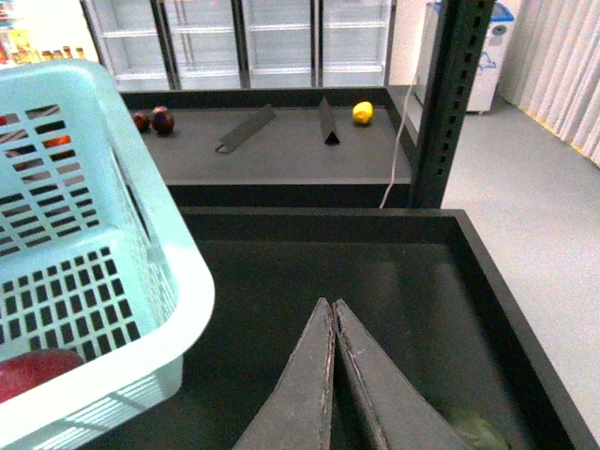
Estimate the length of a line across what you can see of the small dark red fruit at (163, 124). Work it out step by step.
Physical size ~ 9.5 cm
Endpoints: (163, 106), (163, 135)
Size in pixels = 135 - 106 = 29 px
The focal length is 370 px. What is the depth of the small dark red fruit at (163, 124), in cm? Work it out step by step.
Depth = focal length * physical size / size in pixels = 370 * 9.5 / 29 = 121.2 cm
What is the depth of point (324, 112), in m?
1.273
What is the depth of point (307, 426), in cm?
6.0
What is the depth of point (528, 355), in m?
0.481
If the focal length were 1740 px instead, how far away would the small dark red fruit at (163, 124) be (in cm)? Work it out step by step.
Depth = focal length * physical size / size in pixels = 1740 * 9.5 / 29 = 570.0 cm
